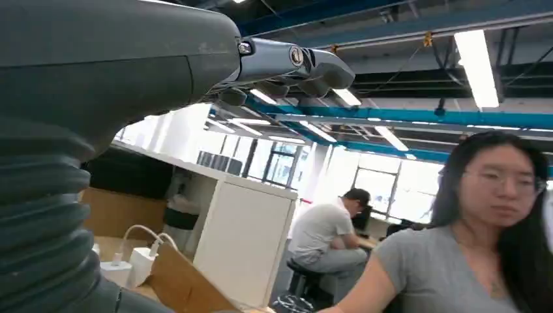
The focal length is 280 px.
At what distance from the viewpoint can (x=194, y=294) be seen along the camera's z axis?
296mm

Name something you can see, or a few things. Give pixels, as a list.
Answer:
- person [456, 253]
